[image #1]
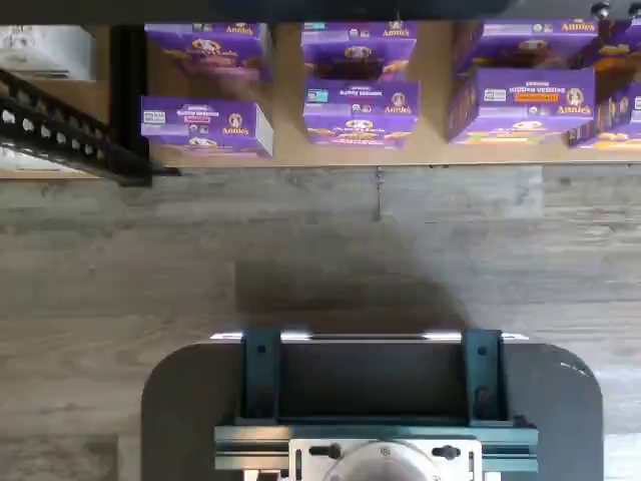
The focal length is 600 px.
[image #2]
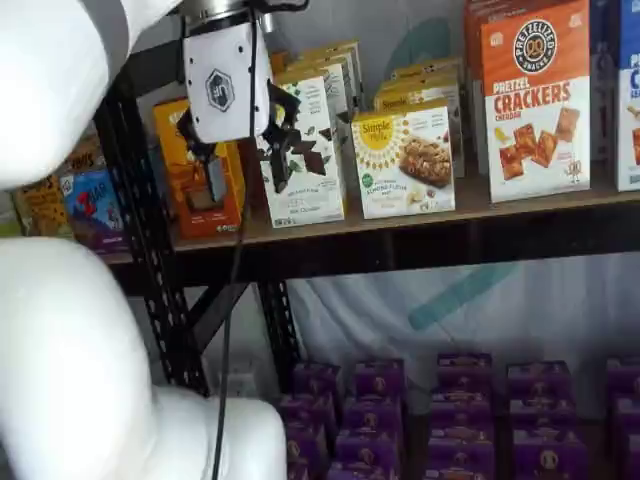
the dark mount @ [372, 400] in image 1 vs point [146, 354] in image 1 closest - The dark mount @ [372, 400] in image 1
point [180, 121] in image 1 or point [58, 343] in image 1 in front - Point [180, 121] in image 1
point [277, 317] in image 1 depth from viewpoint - 100.9 cm
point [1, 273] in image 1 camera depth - 102.6 cm
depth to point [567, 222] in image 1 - 98.9 cm
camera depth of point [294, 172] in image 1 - 100.5 cm
